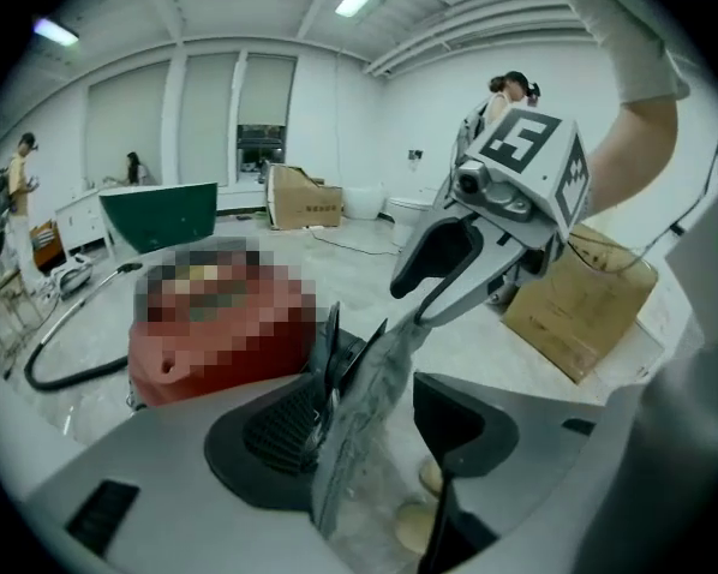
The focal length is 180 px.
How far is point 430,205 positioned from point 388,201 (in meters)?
1.354

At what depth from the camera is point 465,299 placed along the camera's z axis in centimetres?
12.4

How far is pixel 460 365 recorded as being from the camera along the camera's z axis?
0.606 m

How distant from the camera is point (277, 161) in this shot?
2.352m

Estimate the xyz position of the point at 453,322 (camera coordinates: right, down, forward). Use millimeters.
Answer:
(466, 176, 826)

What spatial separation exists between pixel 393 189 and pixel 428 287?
6.856 feet

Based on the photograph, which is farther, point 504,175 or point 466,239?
point 466,239

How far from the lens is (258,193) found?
2416 mm

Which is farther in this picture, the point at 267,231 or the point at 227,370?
the point at 267,231

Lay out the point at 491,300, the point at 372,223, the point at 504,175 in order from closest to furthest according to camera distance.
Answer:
the point at 504,175 → the point at 491,300 → the point at 372,223

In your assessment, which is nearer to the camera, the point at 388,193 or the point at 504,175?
the point at 504,175

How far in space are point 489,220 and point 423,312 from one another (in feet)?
0.307

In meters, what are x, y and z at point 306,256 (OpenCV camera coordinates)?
(-0.381, -0.223, 1.285)

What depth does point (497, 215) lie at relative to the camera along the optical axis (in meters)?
0.116

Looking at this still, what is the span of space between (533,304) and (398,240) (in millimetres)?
1275

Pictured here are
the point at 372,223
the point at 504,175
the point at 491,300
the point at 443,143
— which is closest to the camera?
the point at 504,175

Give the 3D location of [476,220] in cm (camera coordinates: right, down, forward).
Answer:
(10.0, -5.8, 13.4)

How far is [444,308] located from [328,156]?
3.256m

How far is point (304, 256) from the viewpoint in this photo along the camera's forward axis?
50.36 inches

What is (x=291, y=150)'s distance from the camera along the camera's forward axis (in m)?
2.297

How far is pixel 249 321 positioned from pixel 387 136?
11.155 feet

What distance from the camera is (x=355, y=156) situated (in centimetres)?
266.7

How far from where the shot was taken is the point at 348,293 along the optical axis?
3.095ft
